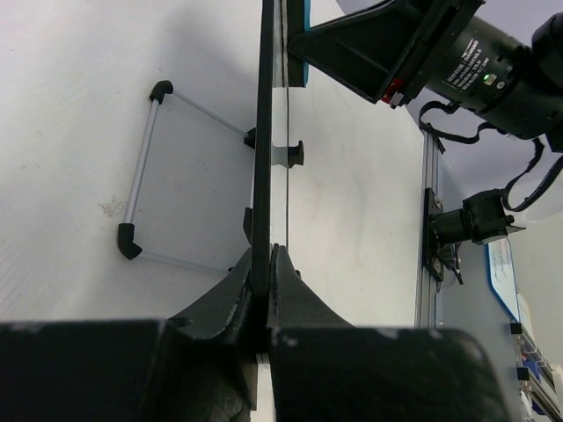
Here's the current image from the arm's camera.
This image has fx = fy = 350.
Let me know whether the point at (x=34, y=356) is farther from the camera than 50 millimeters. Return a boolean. False
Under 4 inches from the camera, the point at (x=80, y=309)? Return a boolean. False
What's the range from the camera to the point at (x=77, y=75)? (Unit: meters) 0.254 meters.
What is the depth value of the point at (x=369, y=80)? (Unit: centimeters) 26.3 centimeters.
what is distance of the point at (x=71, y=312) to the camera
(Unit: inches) 8.2 inches.
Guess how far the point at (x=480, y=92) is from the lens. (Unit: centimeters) 25.4 centimeters.
